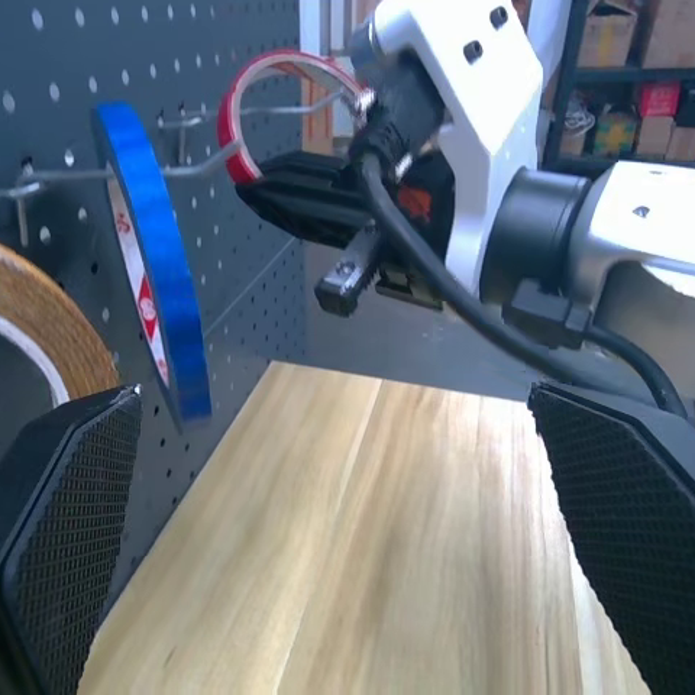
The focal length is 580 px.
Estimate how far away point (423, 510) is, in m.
0.362
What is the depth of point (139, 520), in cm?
32.6
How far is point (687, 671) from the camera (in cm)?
6.5
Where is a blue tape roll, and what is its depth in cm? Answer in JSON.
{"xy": [141, 203], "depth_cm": 14.9}
